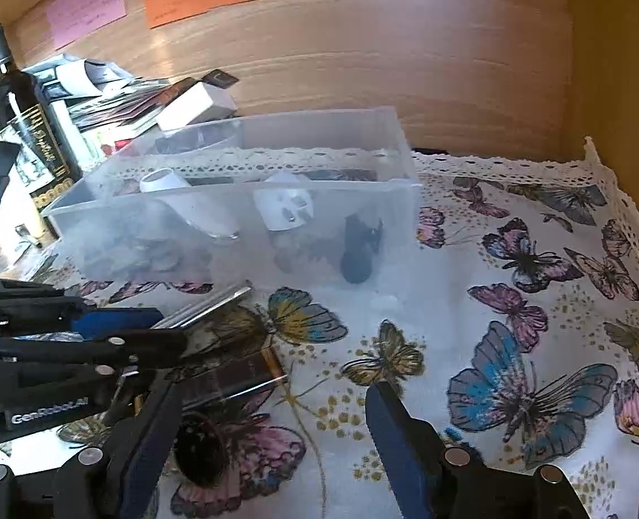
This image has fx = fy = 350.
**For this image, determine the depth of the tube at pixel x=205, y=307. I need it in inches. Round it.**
8

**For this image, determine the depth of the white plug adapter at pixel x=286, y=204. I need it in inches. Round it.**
7

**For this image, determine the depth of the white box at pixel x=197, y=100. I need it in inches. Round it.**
13

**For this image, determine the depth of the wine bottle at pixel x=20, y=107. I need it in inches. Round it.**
9

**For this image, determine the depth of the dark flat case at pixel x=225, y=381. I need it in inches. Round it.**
6

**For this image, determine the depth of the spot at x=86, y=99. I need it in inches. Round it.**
12

